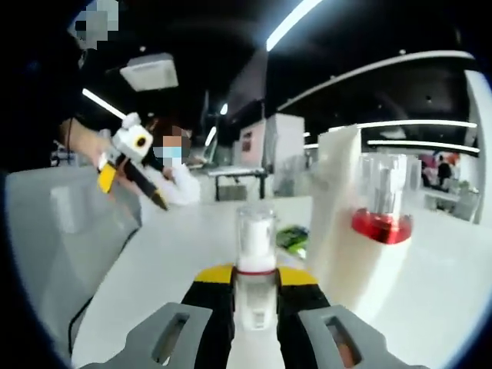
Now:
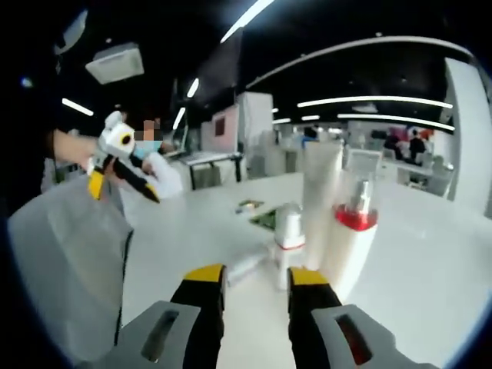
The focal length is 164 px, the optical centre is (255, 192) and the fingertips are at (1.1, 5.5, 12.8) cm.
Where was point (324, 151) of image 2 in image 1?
[335, 138]
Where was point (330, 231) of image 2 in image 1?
[346, 245]
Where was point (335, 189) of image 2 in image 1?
[351, 188]
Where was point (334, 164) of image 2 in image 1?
[348, 154]
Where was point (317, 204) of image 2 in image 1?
[329, 210]
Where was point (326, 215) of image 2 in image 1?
[340, 223]
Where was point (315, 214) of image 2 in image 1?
[327, 222]
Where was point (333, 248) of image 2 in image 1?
[348, 268]
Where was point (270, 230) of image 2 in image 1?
[283, 248]
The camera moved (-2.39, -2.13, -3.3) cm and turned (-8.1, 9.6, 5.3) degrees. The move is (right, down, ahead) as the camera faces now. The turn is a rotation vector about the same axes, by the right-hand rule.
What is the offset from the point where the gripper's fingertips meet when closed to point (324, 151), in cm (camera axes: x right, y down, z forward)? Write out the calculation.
Match in image 1: (335, 138)
Lens distortion: large, but it has little effect on this depth
Without the rotation = (335, 138) rotated by (8.1, -9.6, -5.3) degrees = (301, 109)
Parallax in y = 109 - 151 = -42 px
Pixels from centre = 109 - 192 = -83 px
Depth = (focal length * move down - pixels from centre * move ahead) / parallax = (164 * (-2.13) - (-83) * (-3.3)) / (-42) = (-349.32 - 273.9) / (-42) = -623.22 / (-42) = 14.8 cm
Right of the camera ~ 6.7 cm
Down from the camera ~ -4.1 cm
From the fingertips = (right, down, depth) - fingertips = (6.7, -4.1, 14.8) - (1.1, 5.5, 12.8) = (5.6, -9.6, 2.0) cm
If I closed now, would that point be between the fingertips? no
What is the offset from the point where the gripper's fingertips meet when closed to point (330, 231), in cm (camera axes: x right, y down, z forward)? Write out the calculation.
Match in image 1: (346, 245)
Lens distortion: large, but it has little effect on this depth
Without the rotation = (346, 245) rotated by (8.1, -9.6, -5.3) degrees = (314, 211)
Parallax in y = 211 - 231 = -20 px
Pixels from centre = 211 - 192 = 19 px
Depth = (focal length * move down - pixels from centre * move ahead) / parallax = (164 * (-2.13) - 19 * (-3.3)) / (-20) = (-349.32 - (-62.7)) / (-20) = -286.62 / (-20) = 14.3 cm
Right of the camera ~ 7.2 cm
Down from the camera ~ 3.8 cm
From the fingertips = (right, down, depth) - fingertips = (7.2, 3.8, 14.3) - (1.1, 5.5, 12.8) = (6.1, -1.7, 1.5) cm
If I closed now, would that point be between the fingertips? no
